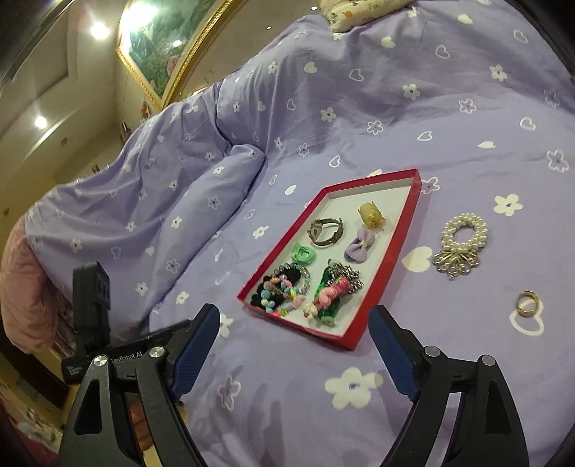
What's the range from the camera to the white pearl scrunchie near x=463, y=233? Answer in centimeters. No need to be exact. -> roughly 19 cm
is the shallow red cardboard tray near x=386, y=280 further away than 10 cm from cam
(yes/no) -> yes
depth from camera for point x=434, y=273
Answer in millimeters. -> roughly 188 mm
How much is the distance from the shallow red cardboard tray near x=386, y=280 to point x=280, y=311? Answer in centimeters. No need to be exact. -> roughly 14 cm
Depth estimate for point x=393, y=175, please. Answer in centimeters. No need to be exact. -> roughly 34 cm
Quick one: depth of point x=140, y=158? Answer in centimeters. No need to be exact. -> roughly 69 cm
